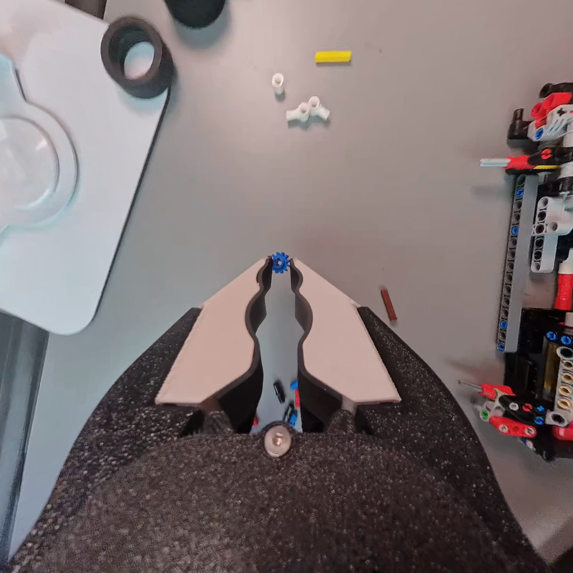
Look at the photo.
(1) Checking: how far is the small blue gear at <280, 262> from my camera right now (centimetres)? Return JSON.
Solution: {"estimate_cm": 14.9}
(2) Is the partly built lego chassis at <539, 279> at a shallower depth than the surface at <329, 509>? Return JSON.
Solution: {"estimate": false}
(3) What's the length of the vector from the surface at <397, 119> to the grey worktop at <356, 201> (centimetres)? Return JSON.
Solution: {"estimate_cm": 6.0}
(4) Compute the depth of the surface at <551, 346> in camera coordinates. I need it in centimetres. Return JSON.
Solution: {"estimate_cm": 15.9}
